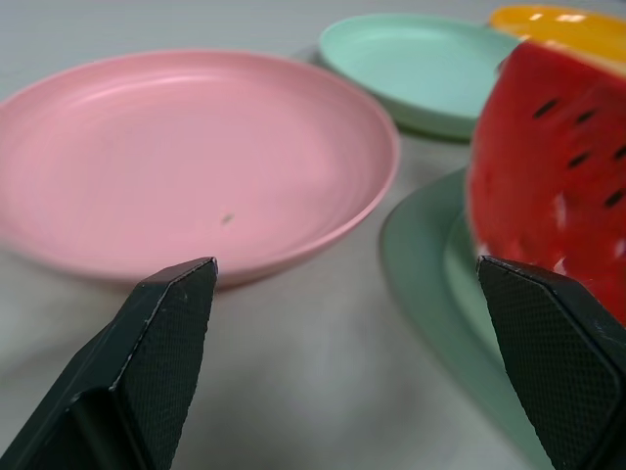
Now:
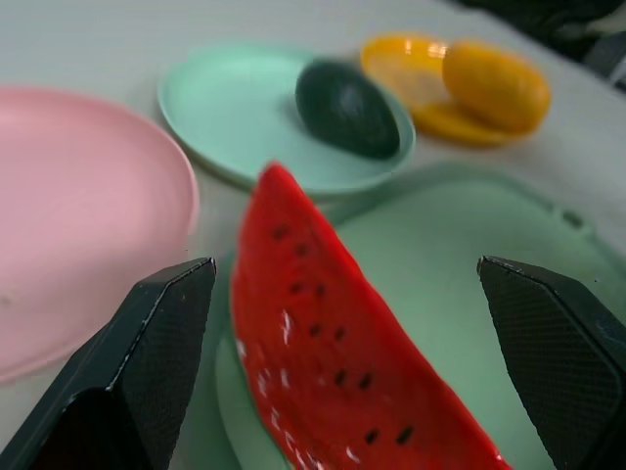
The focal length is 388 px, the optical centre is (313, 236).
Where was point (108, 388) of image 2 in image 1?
on the gripper
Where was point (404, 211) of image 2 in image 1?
hidden
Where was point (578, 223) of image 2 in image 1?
out of view
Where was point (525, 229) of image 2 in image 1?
out of view
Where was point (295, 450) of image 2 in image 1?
hidden
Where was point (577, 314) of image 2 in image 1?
on the gripper
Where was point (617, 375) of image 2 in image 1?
on the gripper
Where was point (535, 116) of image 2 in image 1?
out of view
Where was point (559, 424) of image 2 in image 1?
on the gripper
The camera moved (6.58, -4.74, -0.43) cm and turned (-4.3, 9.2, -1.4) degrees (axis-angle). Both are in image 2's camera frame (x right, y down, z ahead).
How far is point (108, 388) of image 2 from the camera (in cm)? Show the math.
Same point in image 1: it moves with the camera, so can't triangulate
Depth ≈ 5.5 cm
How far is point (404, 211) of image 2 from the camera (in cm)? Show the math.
Same point in image 1: hidden, so can't triangulate
Depth ≈ 26.6 cm
